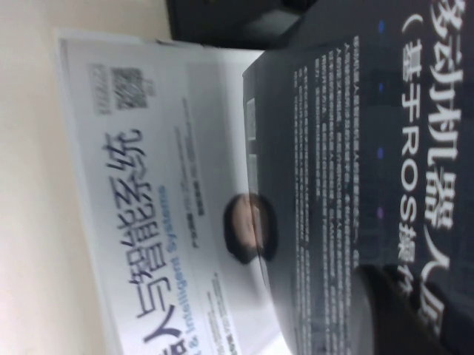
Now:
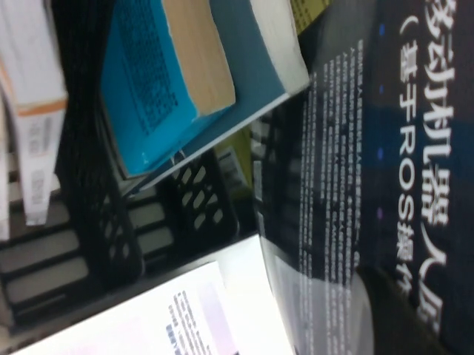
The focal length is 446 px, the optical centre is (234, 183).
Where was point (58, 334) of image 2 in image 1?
[239, 57]
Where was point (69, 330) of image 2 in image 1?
[246, 57]
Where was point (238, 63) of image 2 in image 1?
out of view
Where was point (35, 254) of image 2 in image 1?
out of view
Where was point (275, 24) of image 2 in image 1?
out of view
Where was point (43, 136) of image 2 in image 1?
out of view
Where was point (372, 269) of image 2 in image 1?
on the gripper
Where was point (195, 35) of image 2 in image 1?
out of view
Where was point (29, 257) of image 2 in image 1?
out of view
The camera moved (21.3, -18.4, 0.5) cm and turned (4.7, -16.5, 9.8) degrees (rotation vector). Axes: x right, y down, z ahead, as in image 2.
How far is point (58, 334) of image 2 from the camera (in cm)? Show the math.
Match in image 1: (239, 57)
Lens distortion: small
With the camera's turn undone = (239, 57) rotated by (-4.7, 16.5, -9.8) degrees = (350, 82)
Disparity in x = 350 - 58 = 292 px
Pixels from centre = 350 - 234 = 116 px
Depth = (focal length * move right - pixels from centre * move ahead) / disparity = (446 * 21.3 - 116 * 0.5) / 292 = (9499.8 - 58) / 292 = 9441.8 / 292 = 32.3 cm
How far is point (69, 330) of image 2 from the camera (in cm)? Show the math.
Match in image 1: (246, 57)
Lens distortion: small
With the camera's turn undone = (246, 57) rotated by (-4.7, 16.5, -9.8) degrees = (357, 80)
Disparity in x = 357 - 69 = 288 px
Pixels from centre = 357 - 234 = 123 px
Depth = (focal length * move right - pixels from centre * move ahead) / disparity = (446 * 21.3 - 123 * 0.5) / 288 = (9499.8 - 61.5) / 288 = 9438.3 / 288 = 32.8 cm
